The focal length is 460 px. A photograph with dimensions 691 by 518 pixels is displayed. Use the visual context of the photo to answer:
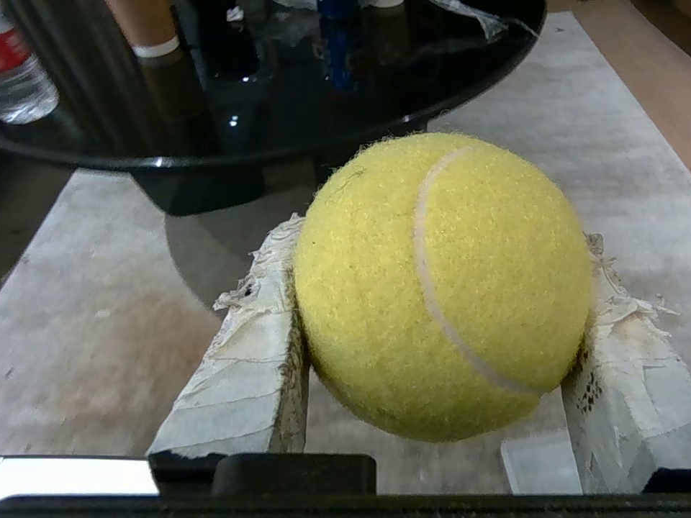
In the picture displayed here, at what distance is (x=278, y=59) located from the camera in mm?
635

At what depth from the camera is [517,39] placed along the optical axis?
615mm

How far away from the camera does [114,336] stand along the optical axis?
90.0cm

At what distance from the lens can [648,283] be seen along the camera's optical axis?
2.717 ft

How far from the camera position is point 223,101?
0.575m

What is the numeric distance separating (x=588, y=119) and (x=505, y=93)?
243 mm

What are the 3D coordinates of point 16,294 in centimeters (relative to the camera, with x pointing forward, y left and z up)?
(99.9, 66.2, -7.2)

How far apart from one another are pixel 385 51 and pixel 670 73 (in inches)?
46.15

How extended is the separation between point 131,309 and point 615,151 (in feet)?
3.775

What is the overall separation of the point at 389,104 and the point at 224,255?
581mm

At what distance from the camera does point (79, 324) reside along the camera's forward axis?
92.8 cm

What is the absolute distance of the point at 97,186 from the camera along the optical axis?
120.6 centimetres

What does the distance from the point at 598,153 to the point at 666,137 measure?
8.41 inches

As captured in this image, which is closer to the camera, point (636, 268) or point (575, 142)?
point (636, 268)

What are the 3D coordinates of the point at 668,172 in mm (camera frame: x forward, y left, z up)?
(1019, -759, 205)

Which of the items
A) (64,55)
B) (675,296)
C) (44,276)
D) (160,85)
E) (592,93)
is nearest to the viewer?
(160,85)

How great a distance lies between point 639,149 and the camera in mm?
1083

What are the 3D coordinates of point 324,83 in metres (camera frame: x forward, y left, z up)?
(0.580, 0.025, 0.217)

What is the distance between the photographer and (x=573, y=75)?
1330 millimetres

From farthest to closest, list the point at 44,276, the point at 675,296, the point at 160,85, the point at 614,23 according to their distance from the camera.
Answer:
1. the point at 614,23
2. the point at 44,276
3. the point at 675,296
4. the point at 160,85

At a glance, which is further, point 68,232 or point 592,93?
point 592,93

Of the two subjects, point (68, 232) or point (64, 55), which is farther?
point (68, 232)

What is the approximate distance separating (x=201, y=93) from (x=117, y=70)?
0.152m
